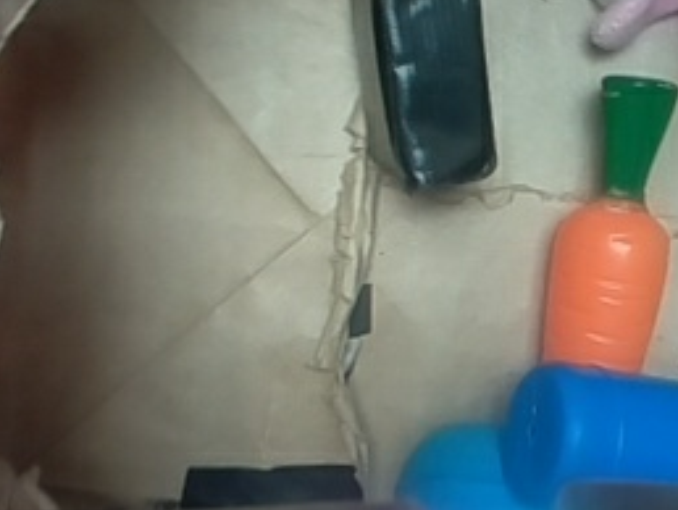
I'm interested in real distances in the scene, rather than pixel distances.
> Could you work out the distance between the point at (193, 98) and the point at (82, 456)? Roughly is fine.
Straight line: 10 cm.
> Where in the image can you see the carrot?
(597, 269)
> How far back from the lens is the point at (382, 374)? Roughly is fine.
The depth is 24 cm.
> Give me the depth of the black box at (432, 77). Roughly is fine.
About 21 cm.
